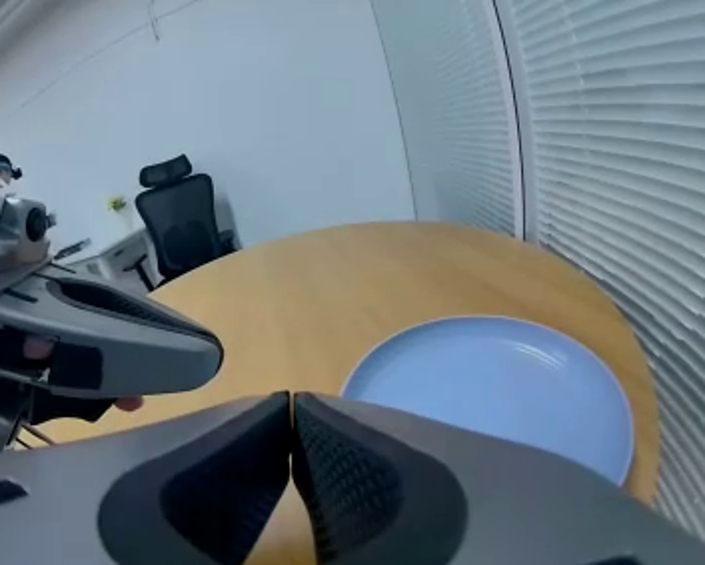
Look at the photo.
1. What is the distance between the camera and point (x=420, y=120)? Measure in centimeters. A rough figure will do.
~133 centimeters
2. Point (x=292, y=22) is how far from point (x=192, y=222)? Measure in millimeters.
~1550 millimeters
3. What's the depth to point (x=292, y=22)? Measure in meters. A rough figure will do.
~1.54 meters
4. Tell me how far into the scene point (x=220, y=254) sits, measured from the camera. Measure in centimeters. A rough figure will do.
~196 centimeters
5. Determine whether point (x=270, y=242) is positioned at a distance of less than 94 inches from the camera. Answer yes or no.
Yes
